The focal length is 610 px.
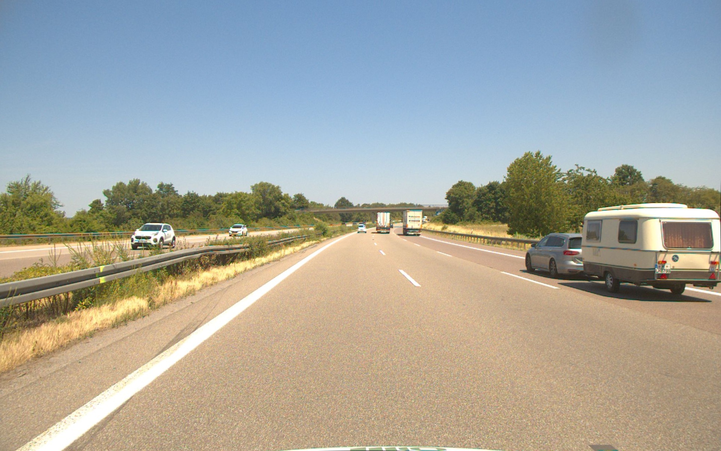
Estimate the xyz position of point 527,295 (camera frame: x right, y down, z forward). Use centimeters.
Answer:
(379, 165, 1431)

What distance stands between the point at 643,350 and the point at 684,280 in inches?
212

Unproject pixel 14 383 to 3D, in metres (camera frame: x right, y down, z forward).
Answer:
(-3.53, 1.54, 6.07)

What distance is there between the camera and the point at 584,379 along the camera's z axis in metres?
6.33

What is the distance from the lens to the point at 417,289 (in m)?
15.2

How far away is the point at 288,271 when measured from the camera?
20.5 m

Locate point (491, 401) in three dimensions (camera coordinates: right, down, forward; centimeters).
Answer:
(112, 153, 543)

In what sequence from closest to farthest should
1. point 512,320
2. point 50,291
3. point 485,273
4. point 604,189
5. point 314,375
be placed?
point 314,375 < point 50,291 < point 512,320 < point 485,273 < point 604,189

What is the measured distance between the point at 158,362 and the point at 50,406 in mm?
1730

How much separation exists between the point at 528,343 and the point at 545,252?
531 inches

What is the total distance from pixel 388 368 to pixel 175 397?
2.28 meters

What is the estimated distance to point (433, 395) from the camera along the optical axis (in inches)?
221

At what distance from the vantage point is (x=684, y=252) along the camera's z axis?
12.5 m

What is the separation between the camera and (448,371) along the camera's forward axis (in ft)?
21.2

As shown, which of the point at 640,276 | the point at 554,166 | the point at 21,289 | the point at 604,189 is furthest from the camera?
the point at 604,189

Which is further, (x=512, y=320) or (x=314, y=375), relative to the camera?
(x=512, y=320)

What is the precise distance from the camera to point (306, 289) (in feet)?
48.1

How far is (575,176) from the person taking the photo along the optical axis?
64303 mm

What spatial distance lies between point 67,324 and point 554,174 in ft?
185

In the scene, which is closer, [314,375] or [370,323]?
[314,375]

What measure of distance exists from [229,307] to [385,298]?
3.48 m

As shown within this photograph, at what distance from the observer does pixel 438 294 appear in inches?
558

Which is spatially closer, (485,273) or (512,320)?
(512,320)
